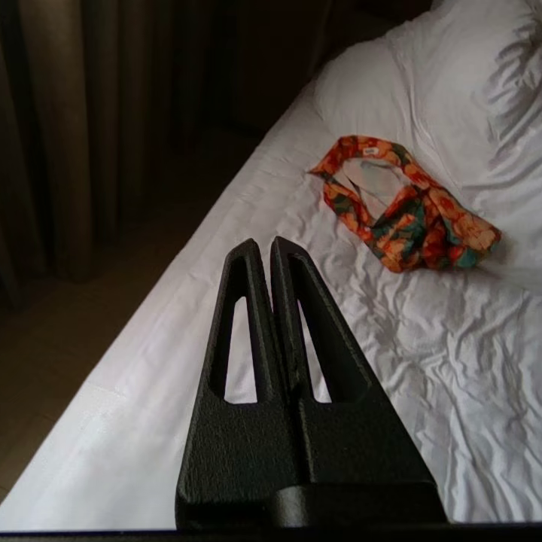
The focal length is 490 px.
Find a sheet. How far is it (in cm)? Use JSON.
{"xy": [541, 386], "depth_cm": 92.0}
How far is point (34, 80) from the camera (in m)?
0.896
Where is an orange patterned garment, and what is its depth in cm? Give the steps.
Location: (427, 234)
Endpoints: (369, 247), (431, 177)
Apparent size = √((431 - 369)² + (247 - 177)²) = 94 px
Actual size ≈ 21.3 cm
Distance = focal length · actual size / apparent size = 490 · 21.3 / 94 = 111.0 cm
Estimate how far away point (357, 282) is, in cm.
103.8
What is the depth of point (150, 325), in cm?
90.1
